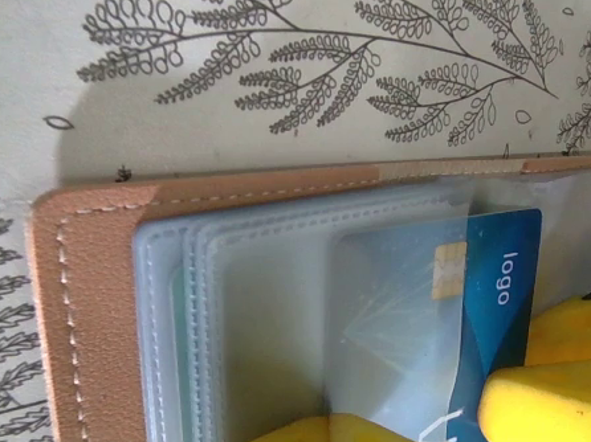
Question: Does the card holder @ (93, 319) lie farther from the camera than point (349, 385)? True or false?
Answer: false

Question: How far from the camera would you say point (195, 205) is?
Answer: around 3.1 inches

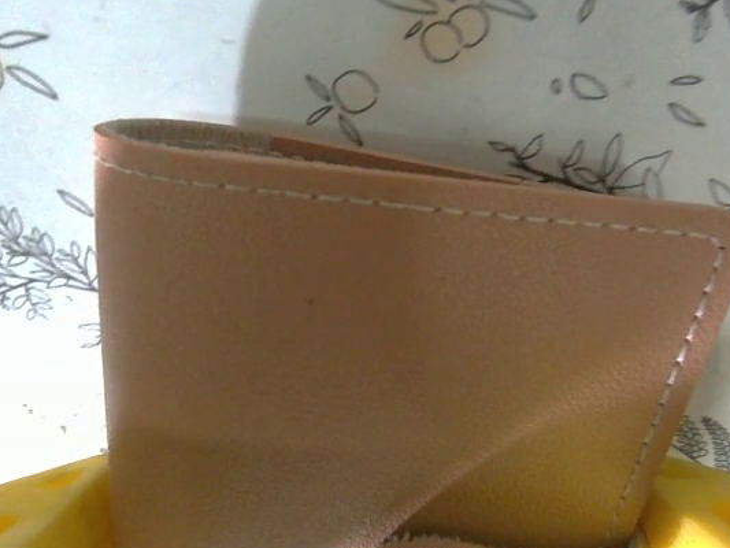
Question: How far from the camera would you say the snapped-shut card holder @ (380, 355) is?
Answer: around 2.5 inches

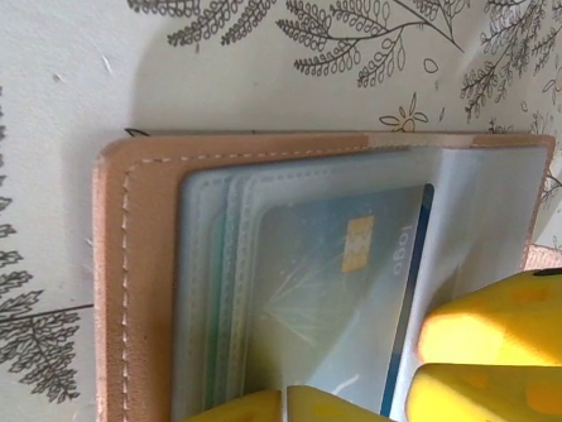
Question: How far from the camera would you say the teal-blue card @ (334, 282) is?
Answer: around 4.0 inches

